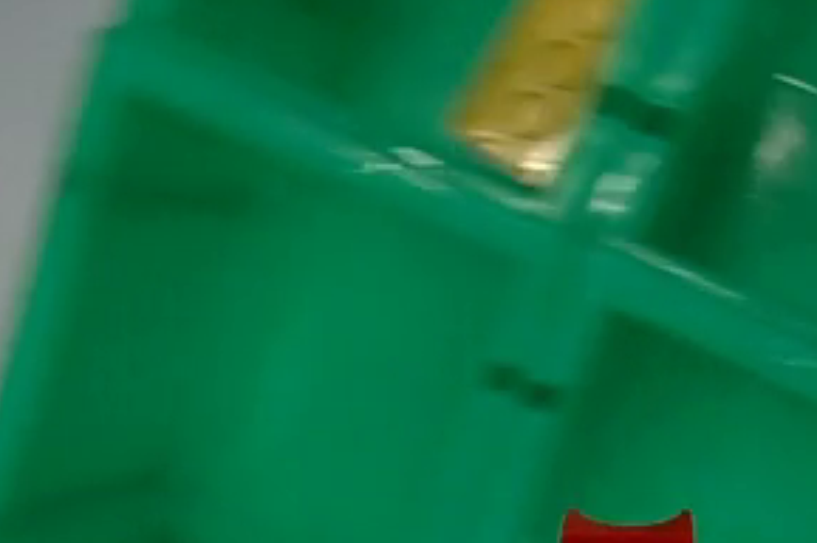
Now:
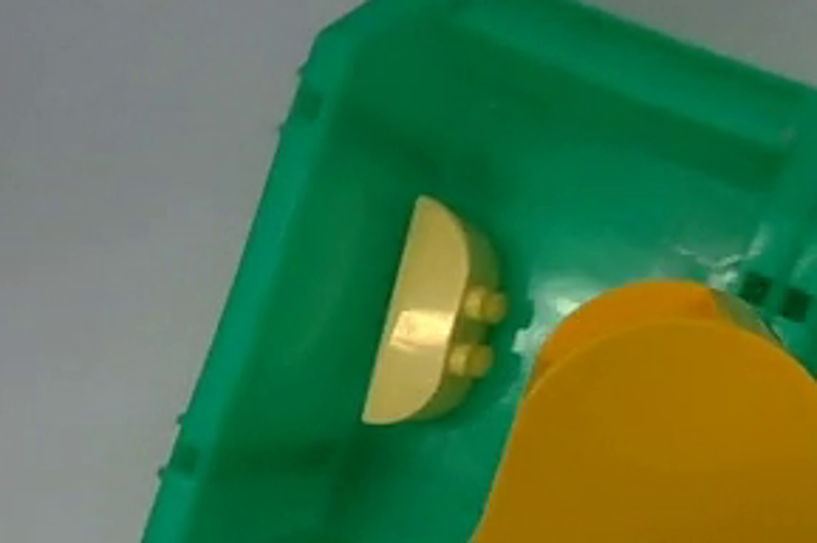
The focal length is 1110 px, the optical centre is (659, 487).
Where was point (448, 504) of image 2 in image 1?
[453, 64]
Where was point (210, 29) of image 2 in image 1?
out of view
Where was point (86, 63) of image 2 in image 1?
out of view
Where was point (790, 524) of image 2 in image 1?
moved
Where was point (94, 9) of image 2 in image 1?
out of view
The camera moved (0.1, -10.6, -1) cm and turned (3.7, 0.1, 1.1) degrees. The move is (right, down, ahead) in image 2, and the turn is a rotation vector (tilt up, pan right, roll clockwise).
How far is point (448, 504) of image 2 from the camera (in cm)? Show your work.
Same point in image 1: (453, 64)
Lens distortion: small
Without the rotation = (453, 64) rotated by (-3.7, -0.1, -1.1) degrees = (448, 148)
Disparity in y = 148 − 504 = -356 px
Pixels from centre = 148 − 487 = -339 px
Depth = (focal length × move down − pixels from centre × move ahead) ÷ disparity = (1110 × (-10.6) − (-339) × (-1)) ÷ (-356) = (-11766 − 339) ÷ (-356) = -12105 ÷ (-356) = 34.0 cm
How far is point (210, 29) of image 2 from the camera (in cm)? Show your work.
Same point in image 1: out of view, so can't triangulate
Estimated depth ≈ 34.0 cm
